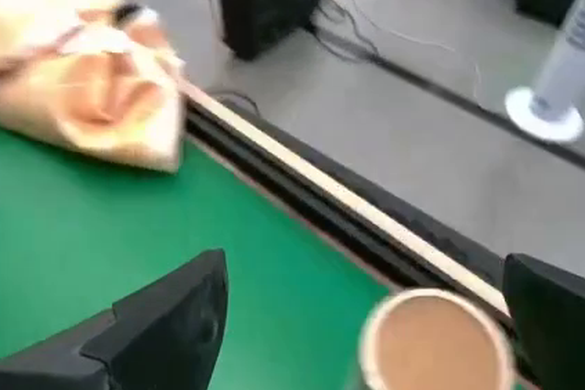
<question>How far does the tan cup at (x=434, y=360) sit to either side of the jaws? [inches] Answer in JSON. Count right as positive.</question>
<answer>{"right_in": 1.2}</answer>
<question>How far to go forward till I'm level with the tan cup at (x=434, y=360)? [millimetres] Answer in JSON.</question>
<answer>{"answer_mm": 48}</answer>
